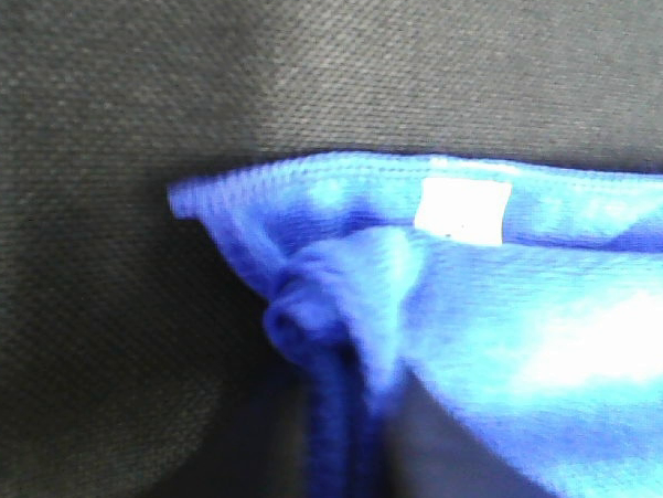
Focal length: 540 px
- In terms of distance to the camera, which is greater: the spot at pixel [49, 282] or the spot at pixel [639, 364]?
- The spot at pixel [639, 364]
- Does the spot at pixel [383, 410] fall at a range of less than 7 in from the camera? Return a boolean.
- True
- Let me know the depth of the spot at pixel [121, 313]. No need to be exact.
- 4 in
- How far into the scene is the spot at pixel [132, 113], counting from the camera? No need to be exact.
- 4 in
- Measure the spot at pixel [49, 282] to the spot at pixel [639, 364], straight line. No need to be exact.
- 6 in
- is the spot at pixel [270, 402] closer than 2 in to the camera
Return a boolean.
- False
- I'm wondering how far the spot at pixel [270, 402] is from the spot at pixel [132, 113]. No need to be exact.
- 2 in
